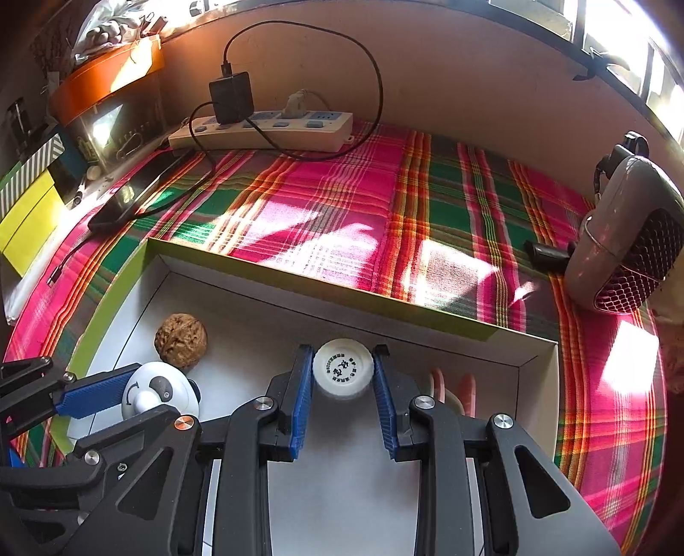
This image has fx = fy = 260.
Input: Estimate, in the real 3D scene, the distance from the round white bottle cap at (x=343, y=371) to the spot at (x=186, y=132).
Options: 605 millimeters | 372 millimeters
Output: 372 millimeters
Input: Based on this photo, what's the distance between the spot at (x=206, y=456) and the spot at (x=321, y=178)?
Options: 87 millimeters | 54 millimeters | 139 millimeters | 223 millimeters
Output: 223 millimeters
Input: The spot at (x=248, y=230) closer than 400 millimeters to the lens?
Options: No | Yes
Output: Yes
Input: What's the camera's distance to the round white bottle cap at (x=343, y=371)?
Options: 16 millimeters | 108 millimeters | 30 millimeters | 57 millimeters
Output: 108 millimeters
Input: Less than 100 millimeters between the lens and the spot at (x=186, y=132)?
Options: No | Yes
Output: No
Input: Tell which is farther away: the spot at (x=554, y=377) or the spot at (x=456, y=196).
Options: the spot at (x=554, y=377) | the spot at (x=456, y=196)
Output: the spot at (x=456, y=196)
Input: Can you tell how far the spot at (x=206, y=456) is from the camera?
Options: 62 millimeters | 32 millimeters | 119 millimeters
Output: 62 millimeters
